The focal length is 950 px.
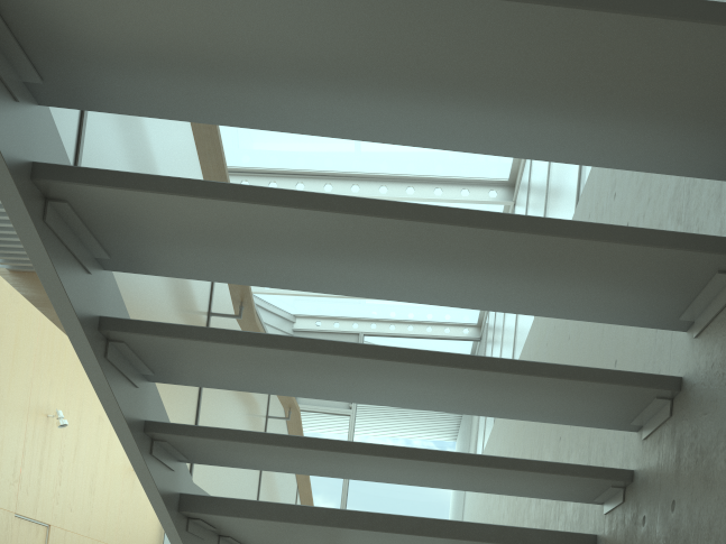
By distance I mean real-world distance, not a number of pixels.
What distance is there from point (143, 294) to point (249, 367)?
49cm

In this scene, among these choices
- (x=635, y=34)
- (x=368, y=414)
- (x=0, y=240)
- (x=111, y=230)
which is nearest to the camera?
(x=635, y=34)

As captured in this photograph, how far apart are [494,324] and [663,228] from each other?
31.2 ft

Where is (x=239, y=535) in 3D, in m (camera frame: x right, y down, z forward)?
(-0.54, 1.08, 3.99)

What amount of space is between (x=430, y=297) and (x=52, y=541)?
922 cm

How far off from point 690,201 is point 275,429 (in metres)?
3.36

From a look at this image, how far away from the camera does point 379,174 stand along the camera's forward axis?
11.2 meters

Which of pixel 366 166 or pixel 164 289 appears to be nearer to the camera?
pixel 164 289

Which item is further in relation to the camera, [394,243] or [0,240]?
[0,240]

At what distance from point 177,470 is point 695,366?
1.86m

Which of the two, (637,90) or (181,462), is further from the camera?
(181,462)

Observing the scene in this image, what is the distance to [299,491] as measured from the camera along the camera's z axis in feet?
22.1

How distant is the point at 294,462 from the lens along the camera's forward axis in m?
3.17

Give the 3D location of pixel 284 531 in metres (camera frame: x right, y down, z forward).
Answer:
(-0.32, 0.97, 3.63)

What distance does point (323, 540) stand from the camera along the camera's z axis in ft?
12.5

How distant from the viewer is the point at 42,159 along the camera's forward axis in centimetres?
225

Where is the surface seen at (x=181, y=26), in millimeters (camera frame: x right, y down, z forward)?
(-311, -402, 1919)

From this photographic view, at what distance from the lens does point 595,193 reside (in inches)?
181

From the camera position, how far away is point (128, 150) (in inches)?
114

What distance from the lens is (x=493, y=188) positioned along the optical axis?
11.2 metres

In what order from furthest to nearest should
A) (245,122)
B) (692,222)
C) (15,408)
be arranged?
(15,408) → (692,222) → (245,122)

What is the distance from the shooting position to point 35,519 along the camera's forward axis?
33.0 feet

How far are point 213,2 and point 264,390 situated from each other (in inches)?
53.7
